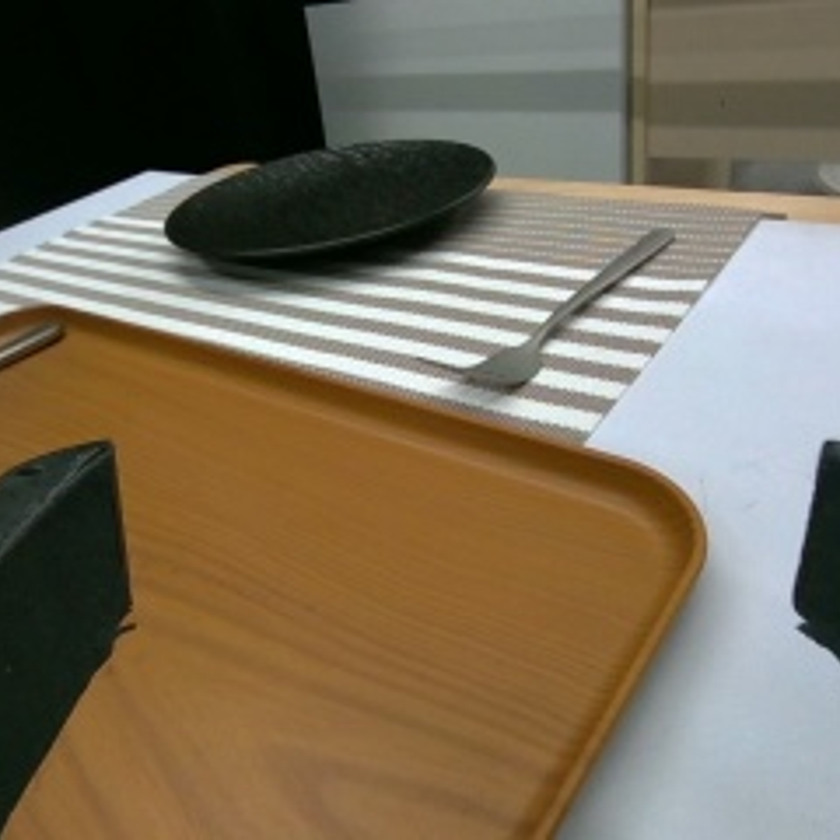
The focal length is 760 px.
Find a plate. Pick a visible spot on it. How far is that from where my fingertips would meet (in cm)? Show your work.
Where the fingertips would meet: at (450, 463), depth ≈ 11.2 cm
Plate: at (327, 201), depth ≈ 50.2 cm
Forward = object depth - fingertip depth = 50.2 - 11.2 = 39.0 cm
Right of the fingertips ≈ -5.0 cm
Down from the fingertips ≈ -15.0 cm
Distance = √(forward² + right² + down²) = √(39.0² + (-5.0)² + (-15.0)²) = 42.1 cm
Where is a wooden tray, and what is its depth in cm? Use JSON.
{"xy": [414, 568], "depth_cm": 21.7}
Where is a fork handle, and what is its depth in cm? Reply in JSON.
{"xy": [652, 243], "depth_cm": 38.1}
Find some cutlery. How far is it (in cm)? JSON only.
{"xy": [509, 369], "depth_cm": 30.2}
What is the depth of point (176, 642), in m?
0.21
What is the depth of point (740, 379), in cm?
27.4
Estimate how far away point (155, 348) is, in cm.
35.8
